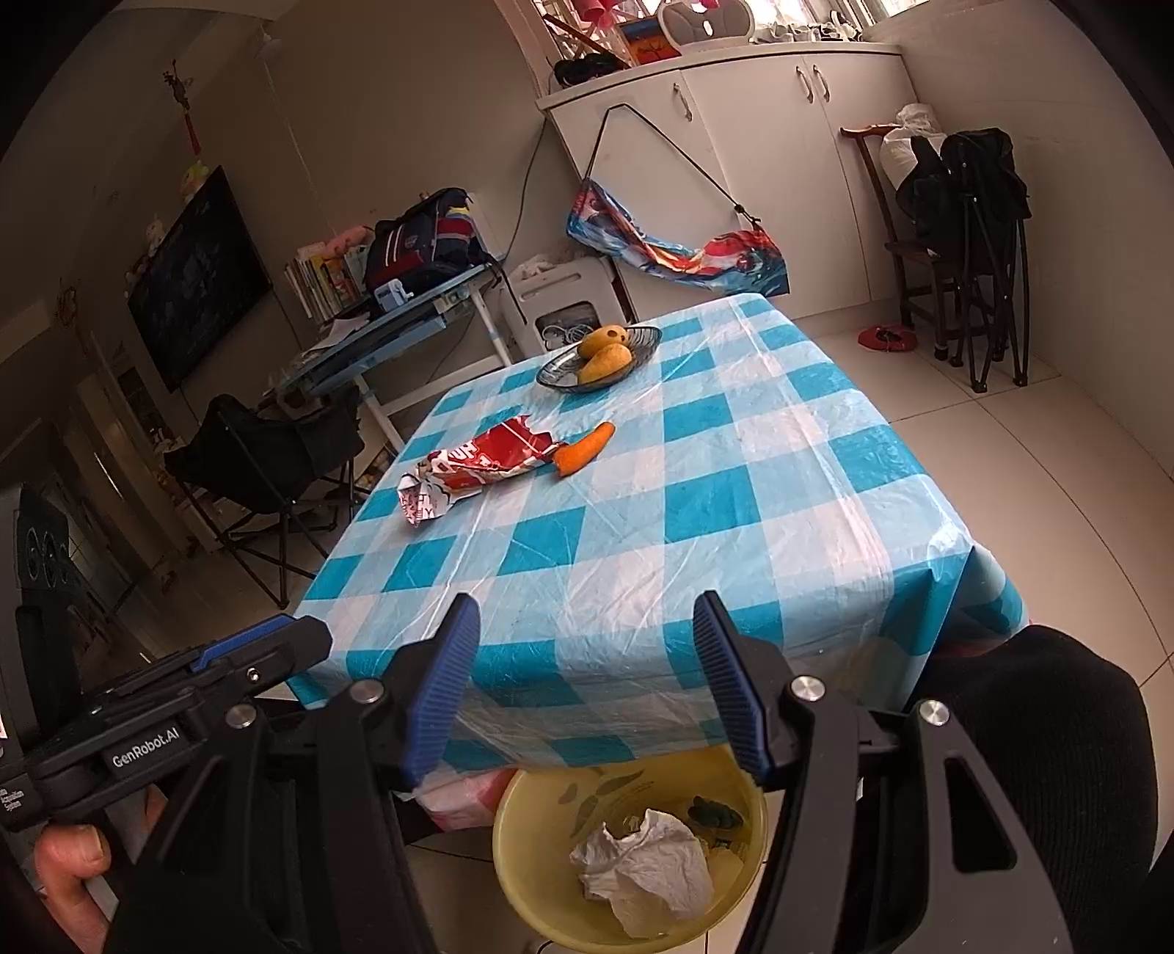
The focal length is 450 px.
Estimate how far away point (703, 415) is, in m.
0.341
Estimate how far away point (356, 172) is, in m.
1.202
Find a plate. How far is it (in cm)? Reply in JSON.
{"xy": [560, 372], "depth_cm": 53.0}
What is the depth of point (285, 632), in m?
0.133
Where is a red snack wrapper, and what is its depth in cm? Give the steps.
Location: (507, 448)
Edge pixels: (399, 502), (536, 433)
Size in the image = √((536 - 399)² + (502 - 433)²) = 153 px
Physical size ≈ 12.9 cm
Depth = focal length × physical size / size in the image = 450 × 12.9 / 153 = 37.9 cm
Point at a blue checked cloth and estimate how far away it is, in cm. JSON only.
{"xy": [748, 475], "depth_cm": 26.2}
